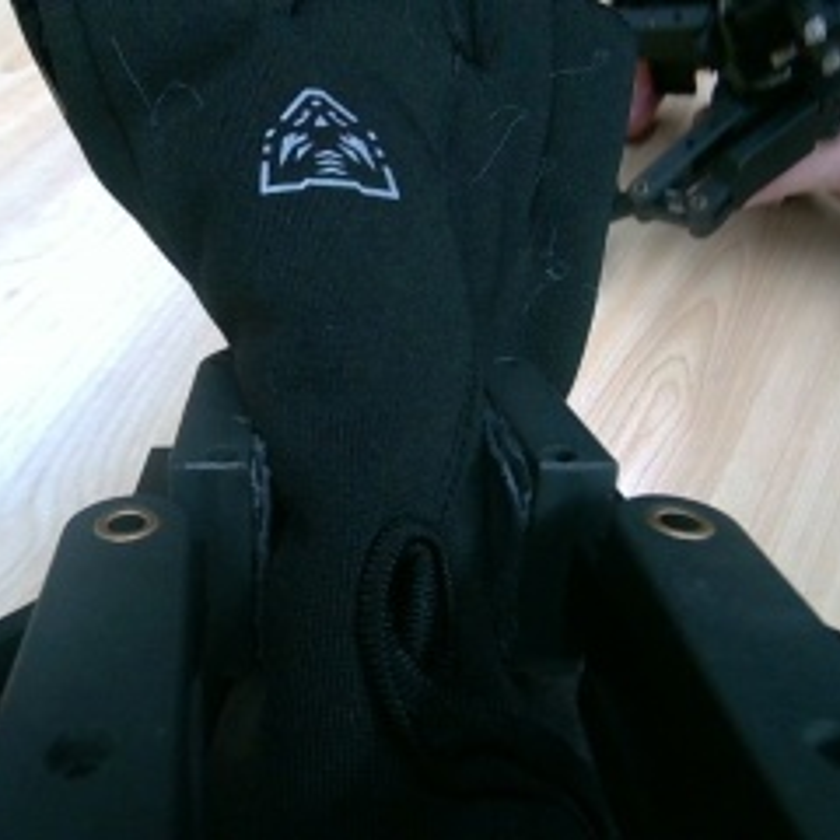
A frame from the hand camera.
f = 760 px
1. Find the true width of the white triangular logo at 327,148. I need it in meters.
0.015 m.
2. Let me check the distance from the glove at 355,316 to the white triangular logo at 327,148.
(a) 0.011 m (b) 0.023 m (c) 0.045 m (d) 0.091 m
(b)
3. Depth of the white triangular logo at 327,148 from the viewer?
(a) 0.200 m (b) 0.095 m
(b)
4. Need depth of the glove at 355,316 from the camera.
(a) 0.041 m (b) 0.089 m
(b)
